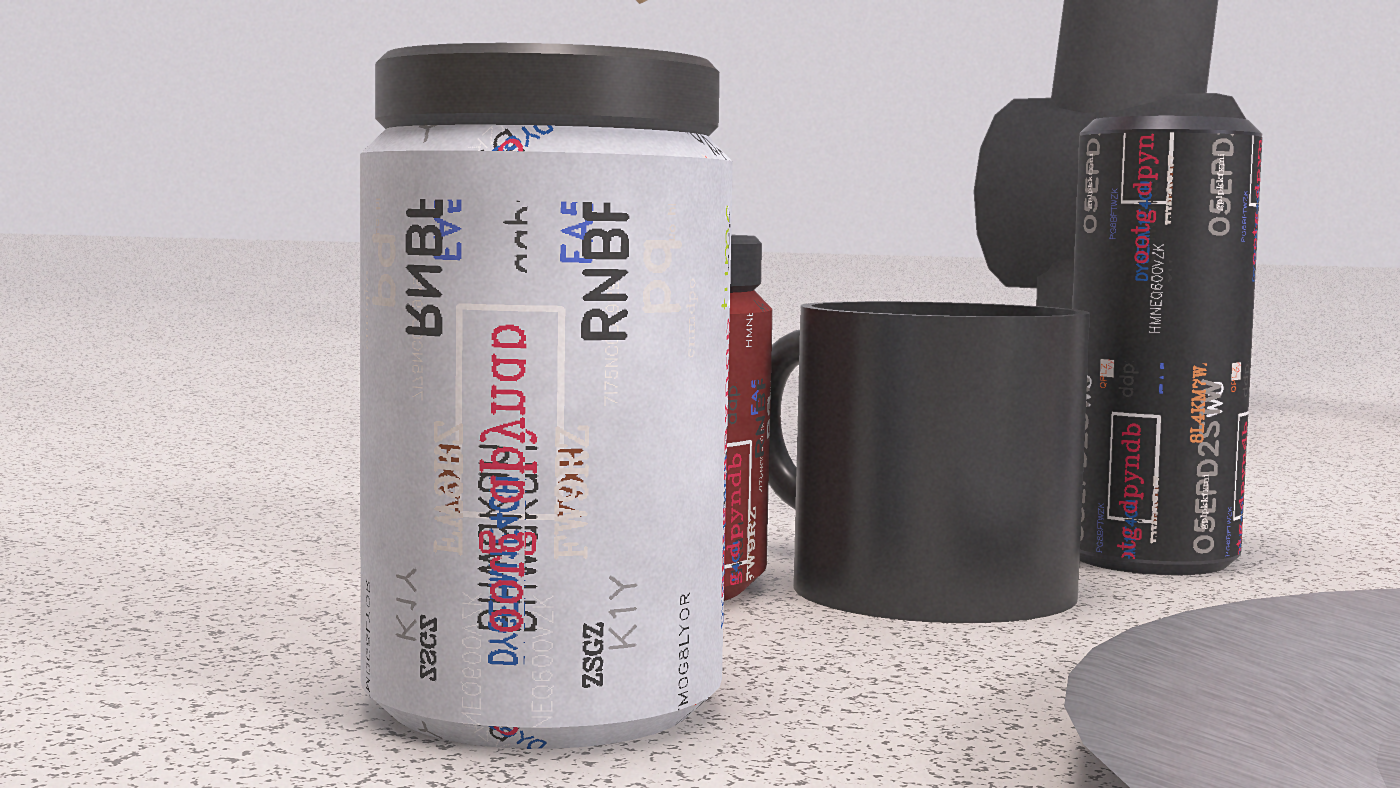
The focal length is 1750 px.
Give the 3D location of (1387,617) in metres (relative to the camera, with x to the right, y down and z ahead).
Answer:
(0.160, 0.052, 0.406)

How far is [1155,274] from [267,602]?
10.41 inches

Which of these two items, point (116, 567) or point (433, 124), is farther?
point (116, 567)

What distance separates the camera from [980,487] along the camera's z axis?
44.5 cm

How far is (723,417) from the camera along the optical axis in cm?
35.4

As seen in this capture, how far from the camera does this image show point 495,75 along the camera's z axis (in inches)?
12.64

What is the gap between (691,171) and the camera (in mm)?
333

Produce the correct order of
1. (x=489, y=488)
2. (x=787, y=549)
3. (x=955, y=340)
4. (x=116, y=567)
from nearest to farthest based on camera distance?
(x=489, y=488) → (x=955, y=340) → (x=116, y=567) → (x=787, y=549)

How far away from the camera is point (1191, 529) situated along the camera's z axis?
1.672 feet

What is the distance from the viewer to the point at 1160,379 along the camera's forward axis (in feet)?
1.659

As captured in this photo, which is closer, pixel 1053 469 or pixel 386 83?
pixel 386 83

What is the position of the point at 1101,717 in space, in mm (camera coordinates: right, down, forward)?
(72, 58, 313)

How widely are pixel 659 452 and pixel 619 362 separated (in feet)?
0.065

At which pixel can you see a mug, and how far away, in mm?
(935,458), 444 mm

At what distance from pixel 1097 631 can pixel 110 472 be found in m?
0.403

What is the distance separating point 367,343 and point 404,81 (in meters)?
0.052

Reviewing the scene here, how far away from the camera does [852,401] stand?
1.487 feet

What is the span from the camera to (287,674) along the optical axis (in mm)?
387
